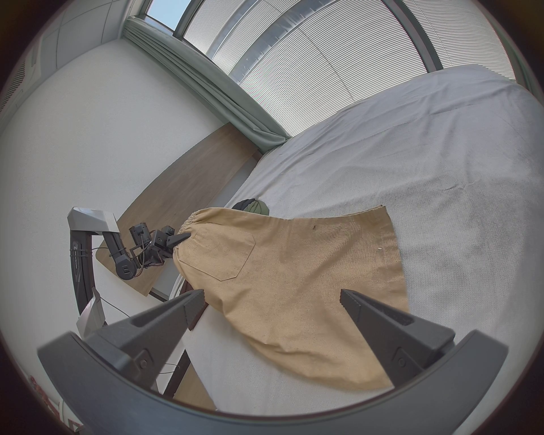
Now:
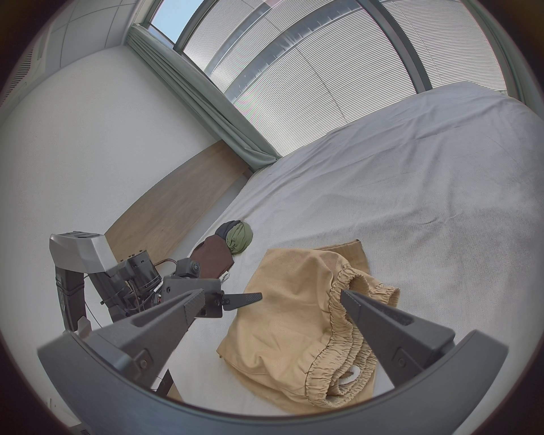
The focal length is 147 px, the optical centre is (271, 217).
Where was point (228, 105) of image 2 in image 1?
[234, 87]
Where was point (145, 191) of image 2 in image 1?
[155, 177]
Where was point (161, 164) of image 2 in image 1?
[169, 150]
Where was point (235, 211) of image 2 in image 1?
[248, 190]
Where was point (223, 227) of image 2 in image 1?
[237, 206]
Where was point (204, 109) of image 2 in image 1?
[209, 93]
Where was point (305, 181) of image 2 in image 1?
[320, 157]
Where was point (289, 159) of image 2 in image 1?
[300, 138]
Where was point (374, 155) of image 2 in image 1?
[390, 129]
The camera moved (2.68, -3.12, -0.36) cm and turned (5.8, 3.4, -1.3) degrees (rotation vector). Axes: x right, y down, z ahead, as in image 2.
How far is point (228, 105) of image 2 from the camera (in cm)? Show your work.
Match in image 1: (234, 87)
Lens distortion: too large to triangulate
Estimated depth ≈ 101.9 cm
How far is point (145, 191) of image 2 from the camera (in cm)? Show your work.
Match in image 1: (155, 177)
Lens distortion: too large to triangulate
Estimated depth ≈ 78.6 cm
